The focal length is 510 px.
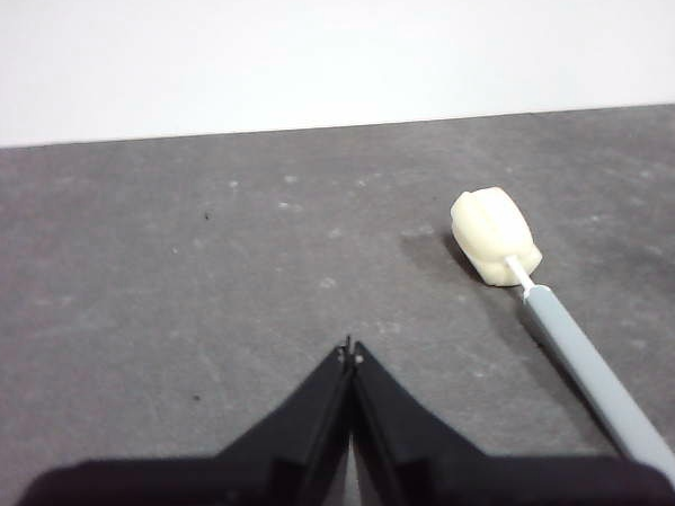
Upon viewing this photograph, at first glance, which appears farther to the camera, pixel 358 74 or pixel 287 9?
pixel 358 74

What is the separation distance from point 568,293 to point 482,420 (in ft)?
0.523

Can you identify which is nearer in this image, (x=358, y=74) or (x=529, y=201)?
(x=529, y=201)

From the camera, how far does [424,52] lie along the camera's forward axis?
743 mm

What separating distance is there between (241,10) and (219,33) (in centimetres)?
4.1

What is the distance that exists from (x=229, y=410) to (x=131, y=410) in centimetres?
5.4

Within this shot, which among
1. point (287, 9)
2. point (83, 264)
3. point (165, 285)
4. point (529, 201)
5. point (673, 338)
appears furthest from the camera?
point (287, 9)

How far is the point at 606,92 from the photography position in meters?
0.841

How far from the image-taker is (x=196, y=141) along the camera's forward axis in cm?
70.8

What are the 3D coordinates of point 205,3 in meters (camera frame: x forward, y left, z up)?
(0.654, 0.166, 0.314)

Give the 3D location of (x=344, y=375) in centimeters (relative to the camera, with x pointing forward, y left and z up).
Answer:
(11.0, -0.1, -2.6)

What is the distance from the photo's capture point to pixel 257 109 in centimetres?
73.2

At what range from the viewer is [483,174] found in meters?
0.606

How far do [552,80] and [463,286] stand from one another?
56.6 centimetres

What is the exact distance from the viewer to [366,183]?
581 mm

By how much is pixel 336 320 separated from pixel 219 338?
8.0cm

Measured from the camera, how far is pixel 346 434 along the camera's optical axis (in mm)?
117

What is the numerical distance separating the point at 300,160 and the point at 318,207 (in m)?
0.142

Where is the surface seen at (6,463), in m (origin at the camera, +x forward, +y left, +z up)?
(0.255, 0.163, -0.104)

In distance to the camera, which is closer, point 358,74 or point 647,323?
point 647,323

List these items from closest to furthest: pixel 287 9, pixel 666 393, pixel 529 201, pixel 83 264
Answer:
1. pixel 666 393
2. pixel 83 264
3. pixel 529 201
4. pixel 287 9

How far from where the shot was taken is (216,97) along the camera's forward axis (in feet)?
2.334

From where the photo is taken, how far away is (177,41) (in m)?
0.668
